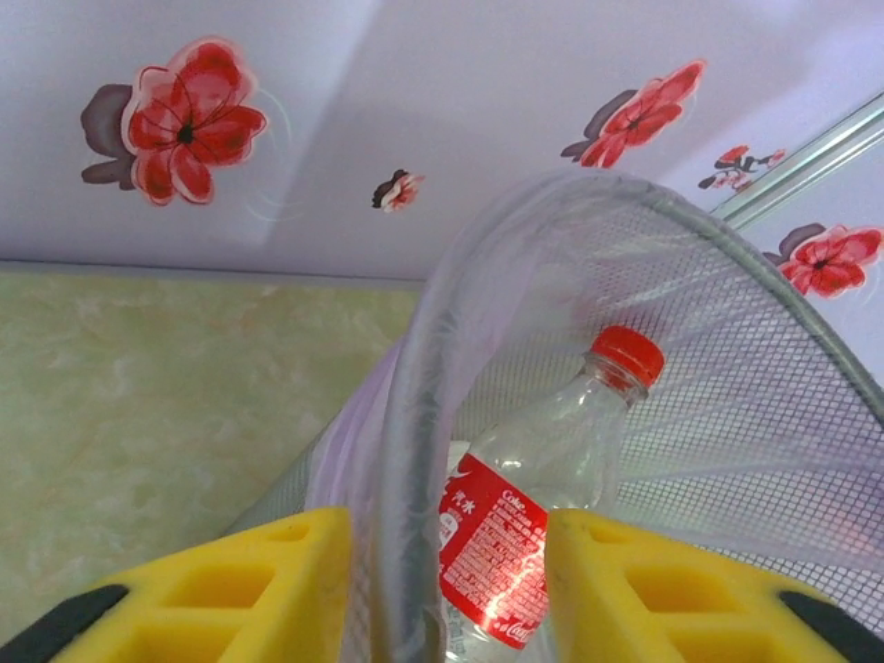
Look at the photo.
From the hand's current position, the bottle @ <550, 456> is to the right.
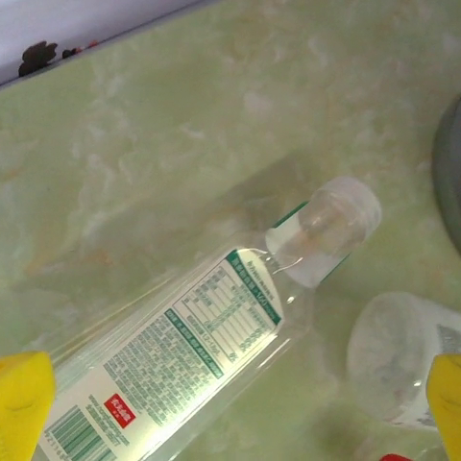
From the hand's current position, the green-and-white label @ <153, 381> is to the left.
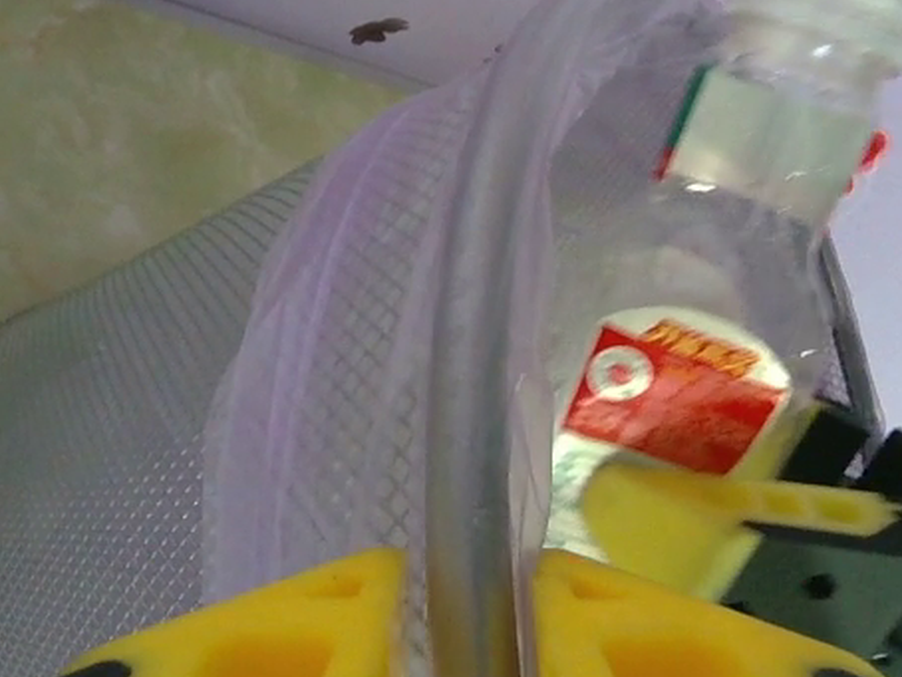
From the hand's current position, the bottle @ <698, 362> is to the right.
